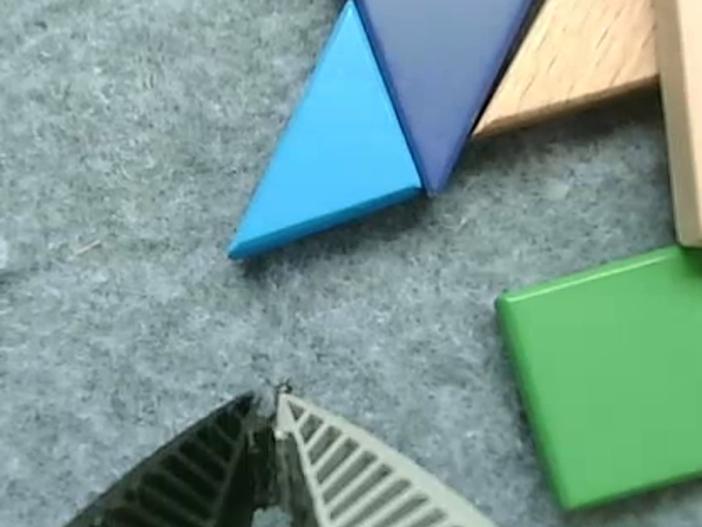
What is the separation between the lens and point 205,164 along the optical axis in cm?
13.7

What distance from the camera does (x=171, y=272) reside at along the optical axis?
13.6 centimetres

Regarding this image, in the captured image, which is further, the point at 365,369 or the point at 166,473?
the point at 365,369

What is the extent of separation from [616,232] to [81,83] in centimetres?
9.9

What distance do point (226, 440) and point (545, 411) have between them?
0.163 feet

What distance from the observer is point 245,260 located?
0.14 meters

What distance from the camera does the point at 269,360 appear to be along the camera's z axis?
0.13m

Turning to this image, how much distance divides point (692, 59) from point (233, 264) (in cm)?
8.2

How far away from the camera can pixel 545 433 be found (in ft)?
0.39

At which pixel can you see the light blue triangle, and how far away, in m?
(326,144), 0.127 m

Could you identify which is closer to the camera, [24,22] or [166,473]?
[166,473]

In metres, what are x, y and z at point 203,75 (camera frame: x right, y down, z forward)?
(-0.027, -0.034, 0.138)

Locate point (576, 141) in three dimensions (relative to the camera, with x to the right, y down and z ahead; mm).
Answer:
(38, -21, 134)

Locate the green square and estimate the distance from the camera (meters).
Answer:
(633, 370), 0.120 meters

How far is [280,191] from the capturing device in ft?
0.42

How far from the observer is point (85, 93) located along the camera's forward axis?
0.14 m

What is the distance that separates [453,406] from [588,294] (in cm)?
2.9

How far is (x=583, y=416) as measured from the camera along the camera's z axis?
0.391 feet

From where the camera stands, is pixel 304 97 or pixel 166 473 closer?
pixel 166 473
